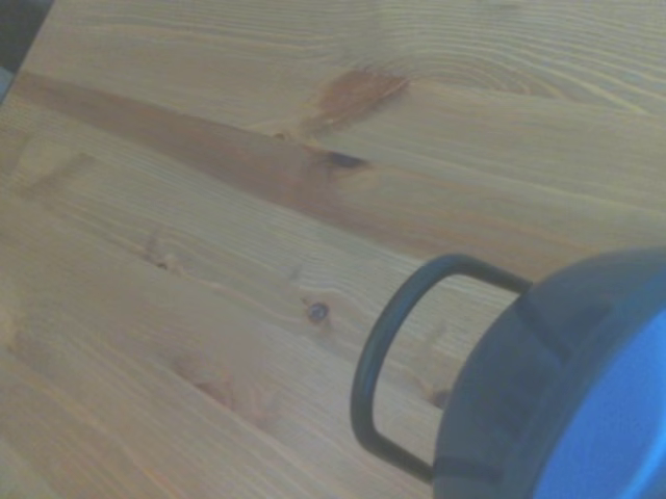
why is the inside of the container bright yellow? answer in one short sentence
the inside is actually blue, not yellow.

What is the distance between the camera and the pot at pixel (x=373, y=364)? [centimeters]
The pot at pixel (x=373, y=364) sits about 12.5 centimetres away.

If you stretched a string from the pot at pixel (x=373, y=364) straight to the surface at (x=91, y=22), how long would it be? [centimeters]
Approximately 46.6 centimetres.

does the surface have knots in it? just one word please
yes

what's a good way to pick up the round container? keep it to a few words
grip it by the looped handle

